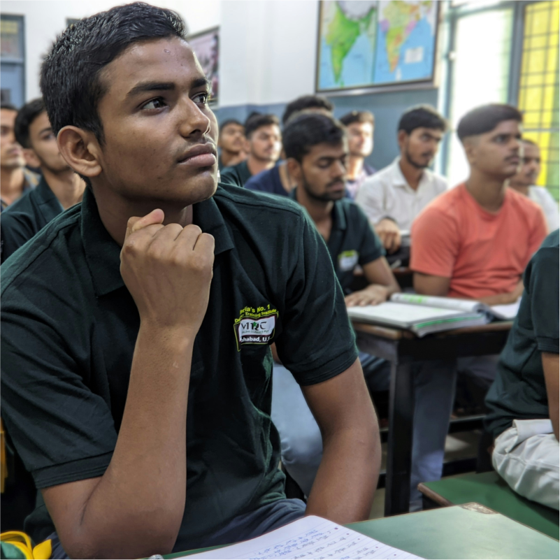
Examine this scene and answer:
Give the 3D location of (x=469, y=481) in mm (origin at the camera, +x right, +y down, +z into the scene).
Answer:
(380, 404, 1271)

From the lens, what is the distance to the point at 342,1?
5.57 meters

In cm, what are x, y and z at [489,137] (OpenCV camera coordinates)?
(92, -63, 278)

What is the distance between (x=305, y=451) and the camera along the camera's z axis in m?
1.66

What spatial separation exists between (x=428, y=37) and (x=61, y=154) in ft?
14.1

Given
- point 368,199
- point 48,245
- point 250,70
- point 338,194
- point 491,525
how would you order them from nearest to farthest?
point 491,525 < point 48,245 < point 338,194 < point 368,199 < point 250,70

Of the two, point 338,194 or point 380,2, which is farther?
point 380,2

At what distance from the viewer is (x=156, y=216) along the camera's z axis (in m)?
0.90

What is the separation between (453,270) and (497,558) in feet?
6.76

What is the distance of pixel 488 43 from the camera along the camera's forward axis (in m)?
4.60

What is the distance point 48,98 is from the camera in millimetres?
988

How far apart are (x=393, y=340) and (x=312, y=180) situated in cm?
108

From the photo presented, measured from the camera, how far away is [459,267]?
8.65 ft

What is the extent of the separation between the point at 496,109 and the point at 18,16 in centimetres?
756

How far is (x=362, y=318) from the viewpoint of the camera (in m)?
1.86

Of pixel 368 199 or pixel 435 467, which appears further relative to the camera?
pixel 368 199

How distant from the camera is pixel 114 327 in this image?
0.90m

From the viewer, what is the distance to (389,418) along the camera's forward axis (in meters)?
1.81

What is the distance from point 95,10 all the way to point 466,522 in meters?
9.29

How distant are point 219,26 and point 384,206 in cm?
427

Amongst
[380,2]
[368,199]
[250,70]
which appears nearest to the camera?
[368,199]

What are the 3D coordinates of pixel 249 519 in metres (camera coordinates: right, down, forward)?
(-0.05, 0.37, 0.98)

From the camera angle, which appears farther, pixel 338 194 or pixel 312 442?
pixel 338 194
